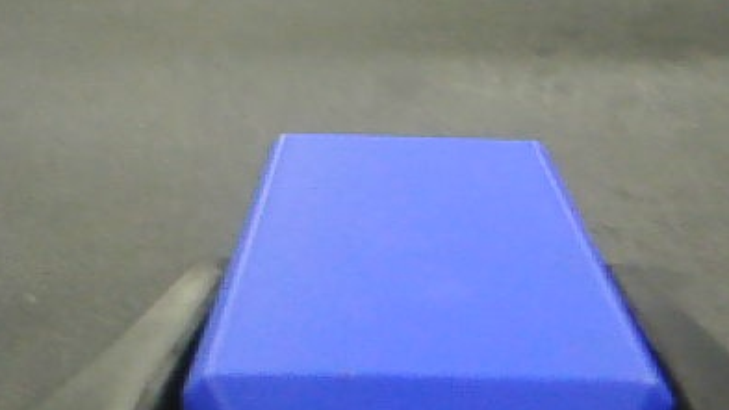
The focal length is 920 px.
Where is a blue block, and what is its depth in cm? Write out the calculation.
Location: (427, 390)
Edge pixels: (197, 355), (650, 355)
Span in pixels = 650 - 197 = 453 px
True span: about 4.6 cm
Distance = focal length * true span / span in pixels = 920 * 4.6 / 453 = 9.3 cm
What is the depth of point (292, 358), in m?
0.090
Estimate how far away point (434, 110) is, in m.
0.599
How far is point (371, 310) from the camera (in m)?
0.097
